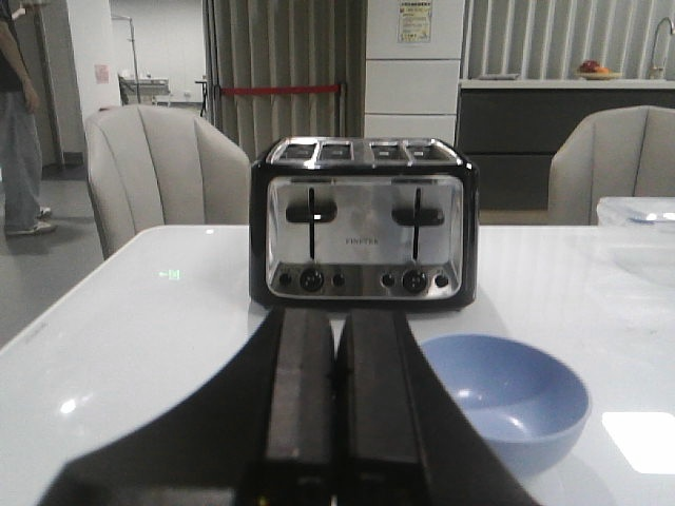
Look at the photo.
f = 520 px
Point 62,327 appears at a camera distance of 576 millimetres.
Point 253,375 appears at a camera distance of 88 millimetres.
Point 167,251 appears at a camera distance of 814 millimetres.
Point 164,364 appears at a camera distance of 504 millimetres.
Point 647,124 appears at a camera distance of 1627 millimetres.
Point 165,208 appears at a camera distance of 1639 millimetres.
